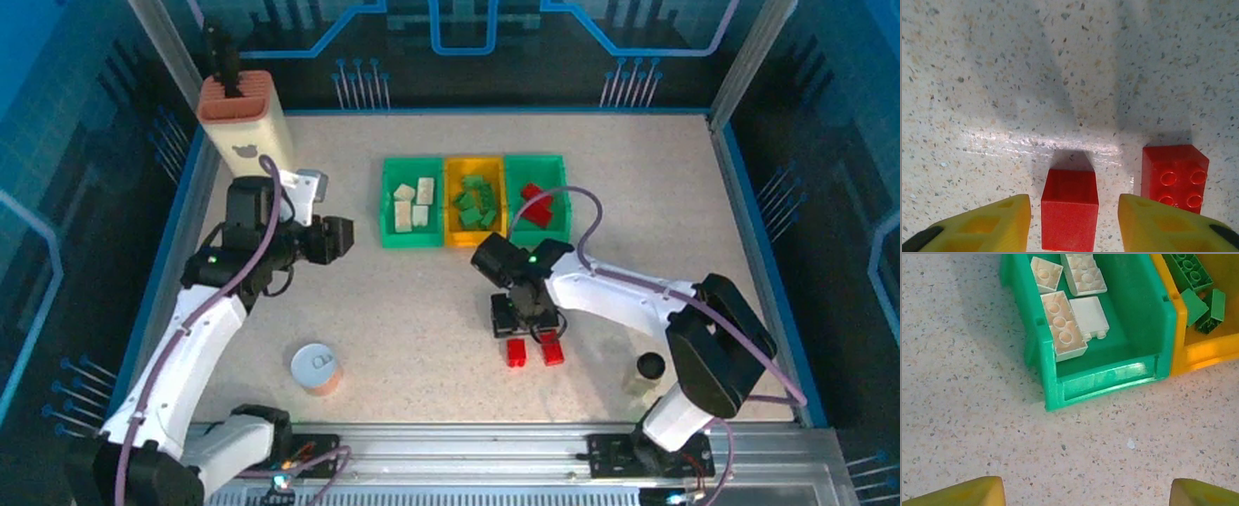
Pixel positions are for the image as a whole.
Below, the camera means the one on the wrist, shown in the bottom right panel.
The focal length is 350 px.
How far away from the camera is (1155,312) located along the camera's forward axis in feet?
0.989

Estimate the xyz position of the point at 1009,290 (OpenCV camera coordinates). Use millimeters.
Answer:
(-61, -91, 356)

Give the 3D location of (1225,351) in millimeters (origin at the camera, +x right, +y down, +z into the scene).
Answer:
(154, -28, 343)

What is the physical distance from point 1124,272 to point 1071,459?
181mm

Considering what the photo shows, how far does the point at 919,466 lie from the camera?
11.09 inches

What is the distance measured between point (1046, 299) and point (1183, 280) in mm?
151

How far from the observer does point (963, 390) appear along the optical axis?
31.1cm

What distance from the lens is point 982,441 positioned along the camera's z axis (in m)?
0.299

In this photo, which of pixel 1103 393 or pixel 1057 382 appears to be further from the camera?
pixel 1103 393

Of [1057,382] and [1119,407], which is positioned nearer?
[1057,382]

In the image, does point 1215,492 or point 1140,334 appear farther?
point 1140,334

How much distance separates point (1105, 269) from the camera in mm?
363

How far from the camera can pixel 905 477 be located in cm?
27.7

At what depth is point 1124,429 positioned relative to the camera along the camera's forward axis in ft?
1.085

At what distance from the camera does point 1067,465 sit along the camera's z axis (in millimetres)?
307

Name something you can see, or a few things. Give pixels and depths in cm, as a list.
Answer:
- yellow tray [1218,351]: 33.8 cm

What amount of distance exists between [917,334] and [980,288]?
0.251 feet

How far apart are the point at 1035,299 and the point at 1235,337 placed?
20.2 cm
